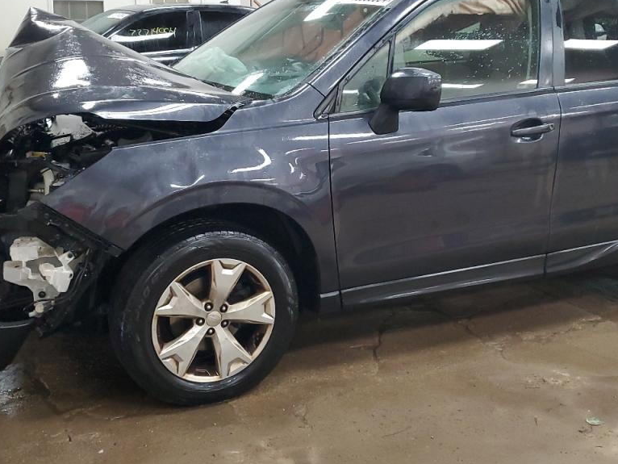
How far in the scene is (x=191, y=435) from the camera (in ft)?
9.39

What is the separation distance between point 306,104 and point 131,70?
0.71 metres

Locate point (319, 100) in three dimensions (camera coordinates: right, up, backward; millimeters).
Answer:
(44, 524, -3008)

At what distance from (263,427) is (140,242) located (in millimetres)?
844

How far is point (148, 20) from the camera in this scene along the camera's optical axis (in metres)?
7.42

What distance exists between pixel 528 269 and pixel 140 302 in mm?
1815

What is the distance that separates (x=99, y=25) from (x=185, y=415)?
539 cm

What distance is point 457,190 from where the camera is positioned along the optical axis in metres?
3.24

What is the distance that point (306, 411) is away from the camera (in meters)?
3.06

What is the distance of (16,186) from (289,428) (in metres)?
1.42

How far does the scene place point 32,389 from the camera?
3.17 m

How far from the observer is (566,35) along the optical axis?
3.48 meters

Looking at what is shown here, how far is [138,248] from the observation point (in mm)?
2864

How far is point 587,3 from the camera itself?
11.7ft

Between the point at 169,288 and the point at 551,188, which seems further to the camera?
the point at 551,188

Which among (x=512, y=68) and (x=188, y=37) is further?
(x=188, y=37)

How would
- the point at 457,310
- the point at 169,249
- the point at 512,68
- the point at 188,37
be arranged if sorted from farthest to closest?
the point at 188,37 → the point at 457,310 → the point at 512,68 → the point at 169,249

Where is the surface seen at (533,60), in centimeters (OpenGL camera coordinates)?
(102, 78, -341)

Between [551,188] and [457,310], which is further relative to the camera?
[457,310]

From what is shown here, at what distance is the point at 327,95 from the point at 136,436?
1.49 m

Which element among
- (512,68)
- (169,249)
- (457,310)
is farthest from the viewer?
(457,310)

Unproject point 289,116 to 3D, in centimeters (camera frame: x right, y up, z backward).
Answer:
(-8, 45, -296)

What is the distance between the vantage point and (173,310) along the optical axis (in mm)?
2860
